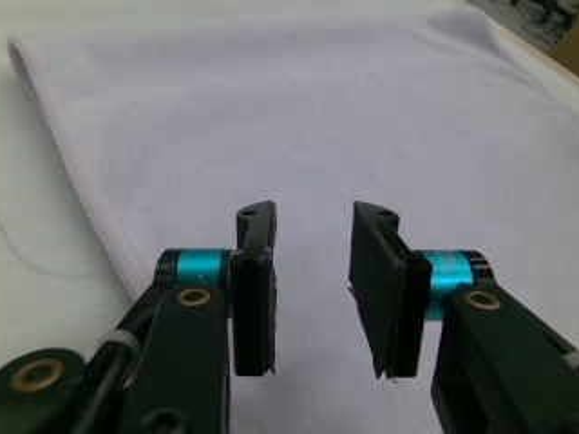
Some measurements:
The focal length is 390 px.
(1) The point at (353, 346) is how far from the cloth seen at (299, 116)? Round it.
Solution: 11 centimeters.
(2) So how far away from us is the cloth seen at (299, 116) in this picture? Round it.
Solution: 19 centimeters.
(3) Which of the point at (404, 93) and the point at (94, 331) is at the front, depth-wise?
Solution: The point at (94, 331).
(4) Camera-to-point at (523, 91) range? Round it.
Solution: 33 centimeters.
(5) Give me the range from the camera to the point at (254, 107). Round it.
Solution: 18 centimeters.
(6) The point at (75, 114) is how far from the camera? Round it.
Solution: 16 centimeters.
